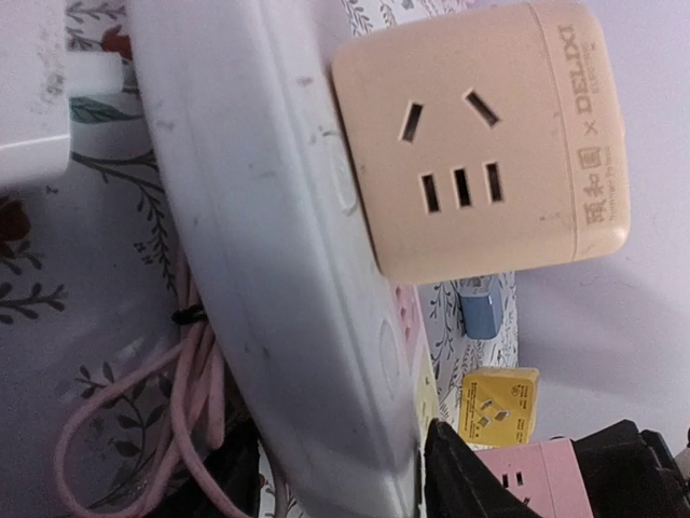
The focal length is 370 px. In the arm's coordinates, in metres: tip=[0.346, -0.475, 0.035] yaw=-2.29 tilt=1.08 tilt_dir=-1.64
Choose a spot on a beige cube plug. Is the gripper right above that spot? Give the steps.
Beige cube plug: at (482, 119)
Going straight down, the gripper lands at: (343, 440)
Gap right in the image ~ -0.022 m (as if seen from straight overhead; perspective puts the point's pixel right of the landing spot)
Gap up in the image ~ 0.070 m
Image right, in the arm's axes = (cos(yaw), sin(yaw)) = (cos(-2.29), sin(-2.29)) = (-0.659, -0.752)
Image up, in the arm's axes = (-sin(yaw), cos(yaw)) = (0.752, -0.659)
Move = gap right * image right + gap up * image up = -0.022 * (-0.659, -0.752) + 0.070 * (0.752, -0.659) = (0.067, -0.030) m
New position = tip + move = (0.346, -0.475) + (0.067, -0.030) = (0.413, -0.505) m
Length of the move = sqrt(0.067**2 + (-0.030)**2) = 0.073 m
Lined up (within 0.02 m)? 0.073 >= 0.02, so no
